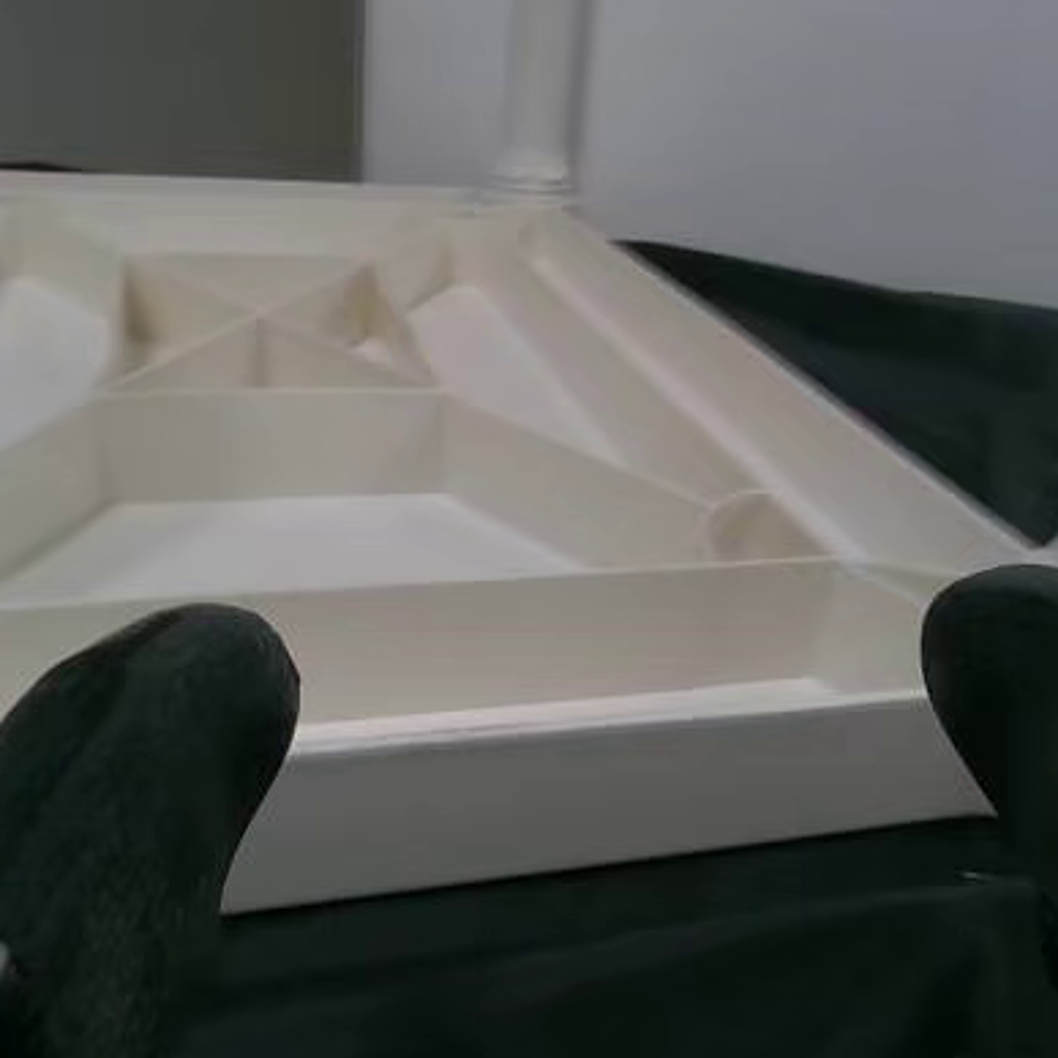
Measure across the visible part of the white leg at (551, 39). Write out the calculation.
Physical size: about 4.1 cm
Edge pixels: (512, 36), (585, 42)
Size in the image = sqrt((585 - 512)^2 + (42 - 36)^2) = 73 px
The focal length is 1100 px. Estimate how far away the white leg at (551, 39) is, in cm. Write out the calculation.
Distance = focal length * physical size / size in the image = 1100 * 4.1 / 73 = 61.8 cm
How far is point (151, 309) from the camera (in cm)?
39.7
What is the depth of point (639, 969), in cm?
18.2
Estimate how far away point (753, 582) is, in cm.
21.4
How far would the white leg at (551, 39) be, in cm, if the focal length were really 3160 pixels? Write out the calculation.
Distance = focal length * physical size / size in the image = 3160 * 4.1 / 73 = 177.5 cm
